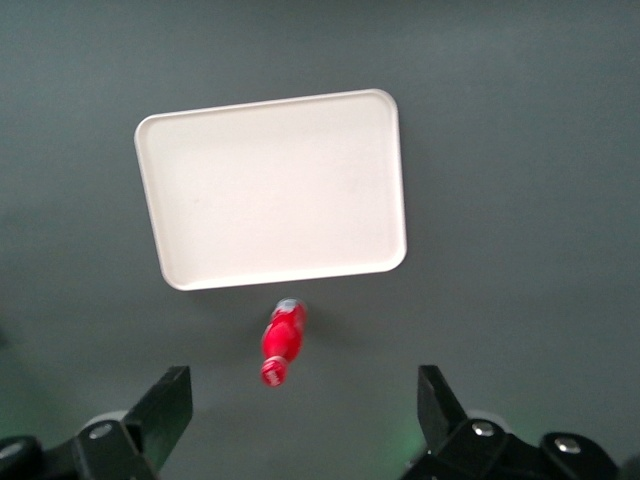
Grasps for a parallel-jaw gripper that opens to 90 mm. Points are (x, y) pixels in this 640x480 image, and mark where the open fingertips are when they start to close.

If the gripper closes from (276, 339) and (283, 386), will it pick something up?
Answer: Yes

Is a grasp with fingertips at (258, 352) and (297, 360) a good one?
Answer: Yes

